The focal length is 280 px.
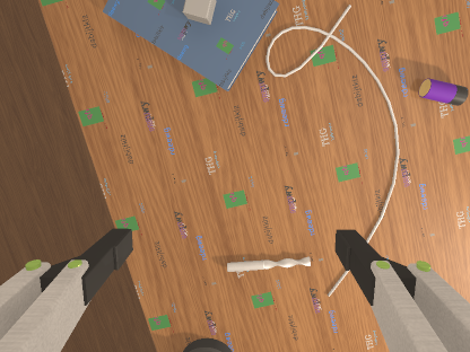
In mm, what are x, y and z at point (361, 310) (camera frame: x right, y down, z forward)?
(200, 206, 458)

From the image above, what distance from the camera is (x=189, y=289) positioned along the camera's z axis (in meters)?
0.47

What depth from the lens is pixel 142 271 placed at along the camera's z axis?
46.7 centimetres

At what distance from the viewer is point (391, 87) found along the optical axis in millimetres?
366

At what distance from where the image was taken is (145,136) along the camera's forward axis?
0.41 m

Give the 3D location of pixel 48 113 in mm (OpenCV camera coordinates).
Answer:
(-669, -235, 1040)

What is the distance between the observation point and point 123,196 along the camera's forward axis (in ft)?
1.43

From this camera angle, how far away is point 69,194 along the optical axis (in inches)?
43.94

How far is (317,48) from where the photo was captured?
360 millimetres

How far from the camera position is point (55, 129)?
105.3cm

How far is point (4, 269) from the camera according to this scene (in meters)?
1.22

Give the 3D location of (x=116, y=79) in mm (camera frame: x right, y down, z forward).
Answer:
(-164, -138, 392)
